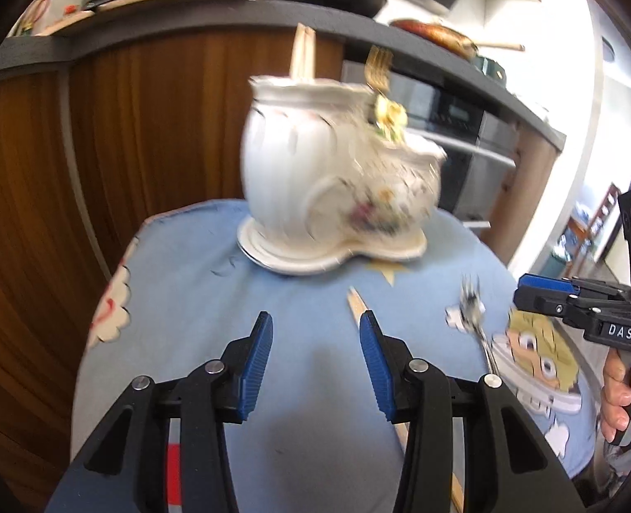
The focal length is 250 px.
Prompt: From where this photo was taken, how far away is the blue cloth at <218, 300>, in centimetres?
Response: 17.5 centimetres

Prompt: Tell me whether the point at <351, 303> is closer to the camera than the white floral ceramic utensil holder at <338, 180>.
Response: no

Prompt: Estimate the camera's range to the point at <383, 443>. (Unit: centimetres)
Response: 11.0 centimetres

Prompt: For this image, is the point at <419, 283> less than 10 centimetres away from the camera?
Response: no

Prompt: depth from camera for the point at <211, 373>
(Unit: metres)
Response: 0.074 metres

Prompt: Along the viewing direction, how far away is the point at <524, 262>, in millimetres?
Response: 904 millimetres

